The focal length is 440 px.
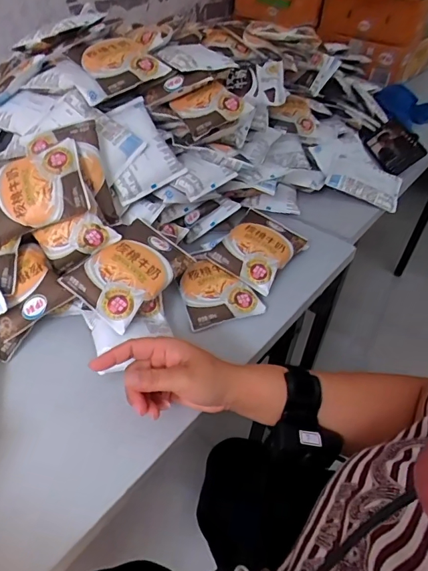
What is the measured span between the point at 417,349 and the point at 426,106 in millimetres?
1249

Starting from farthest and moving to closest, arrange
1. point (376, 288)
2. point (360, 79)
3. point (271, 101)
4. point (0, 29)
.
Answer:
point (376, 288)
point (360, 79)
point (0, 29)
point (271, 101)

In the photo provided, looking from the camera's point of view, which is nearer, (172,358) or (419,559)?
(419,559)

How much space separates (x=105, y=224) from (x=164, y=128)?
19.0 cm

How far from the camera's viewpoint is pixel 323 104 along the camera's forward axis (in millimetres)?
918

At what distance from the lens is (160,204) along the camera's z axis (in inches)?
23.47

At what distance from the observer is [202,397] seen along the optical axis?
423 millimetres

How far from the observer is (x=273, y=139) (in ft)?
2.518

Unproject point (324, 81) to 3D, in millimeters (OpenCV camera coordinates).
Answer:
(224, -413, 898)

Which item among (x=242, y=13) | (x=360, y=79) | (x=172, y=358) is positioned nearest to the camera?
(x=172, y=358)

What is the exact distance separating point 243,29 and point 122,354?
0.632 meters

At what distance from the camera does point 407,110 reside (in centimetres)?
106.8

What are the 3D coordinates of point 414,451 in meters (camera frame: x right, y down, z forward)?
(0.140, 0.116, 0.310)

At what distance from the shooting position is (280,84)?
2.381 feet

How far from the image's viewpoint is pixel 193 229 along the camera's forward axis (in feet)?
2.205

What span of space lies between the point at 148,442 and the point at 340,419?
19.6cm

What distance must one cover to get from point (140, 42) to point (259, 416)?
54.9 centimetres

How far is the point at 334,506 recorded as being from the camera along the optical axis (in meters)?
0.335

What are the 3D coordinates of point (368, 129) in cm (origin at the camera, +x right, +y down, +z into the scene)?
(33.4, -33.7, 95.5)

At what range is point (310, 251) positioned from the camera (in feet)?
2.169

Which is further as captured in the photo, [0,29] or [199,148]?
[0,29]

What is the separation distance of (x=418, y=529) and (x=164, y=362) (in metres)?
0.252
